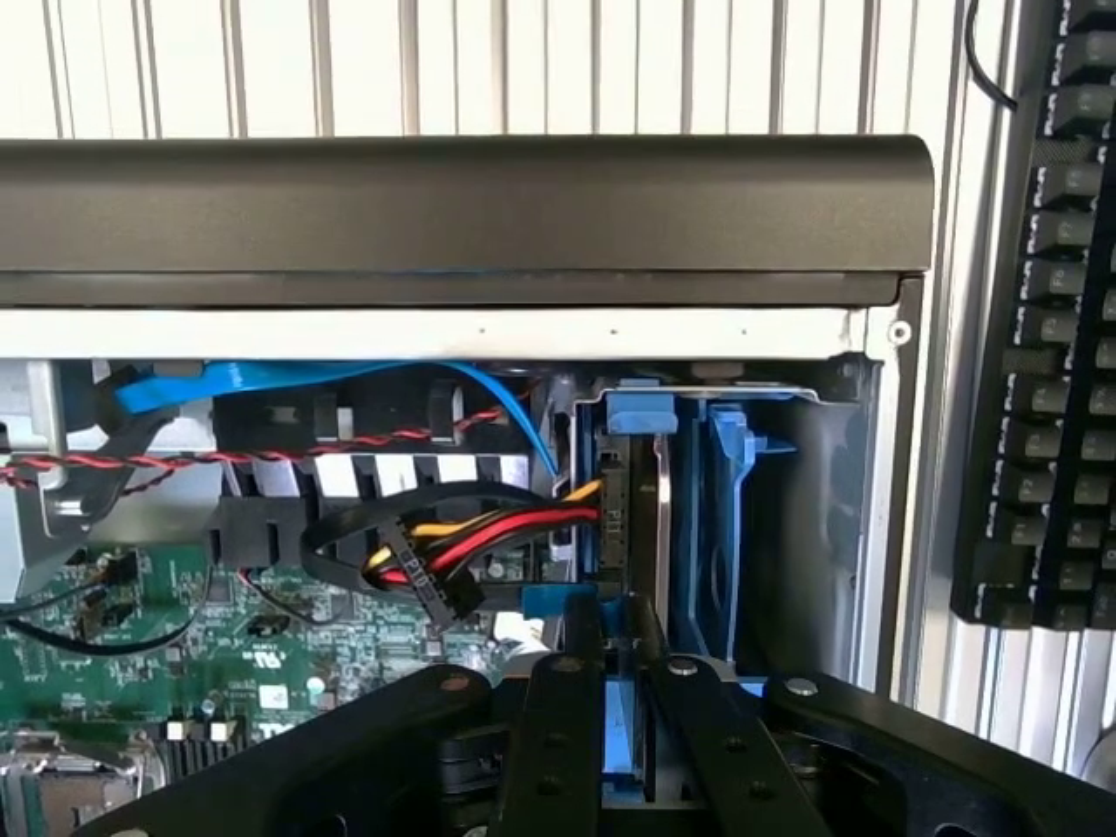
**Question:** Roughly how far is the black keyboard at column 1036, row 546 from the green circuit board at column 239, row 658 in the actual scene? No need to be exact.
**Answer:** 37cm

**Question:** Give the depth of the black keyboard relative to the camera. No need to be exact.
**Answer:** 30cm

